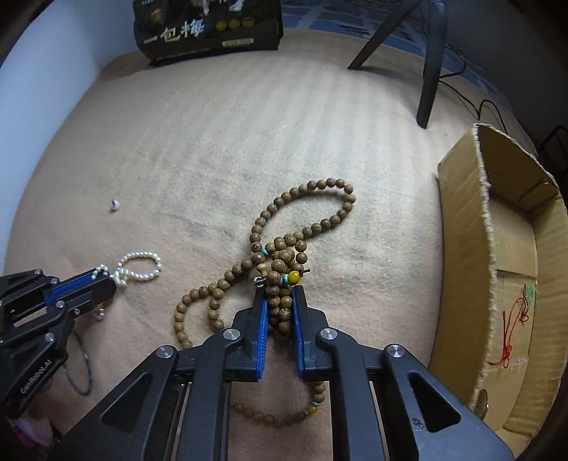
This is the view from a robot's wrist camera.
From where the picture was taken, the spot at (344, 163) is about 6.1 in away.
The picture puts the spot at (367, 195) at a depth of 5.7 in.
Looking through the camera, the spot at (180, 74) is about 8.8 in away.
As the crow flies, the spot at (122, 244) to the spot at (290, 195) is 5.5 in.
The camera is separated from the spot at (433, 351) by 4.1 in.
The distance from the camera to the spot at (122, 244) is 5.7 in.
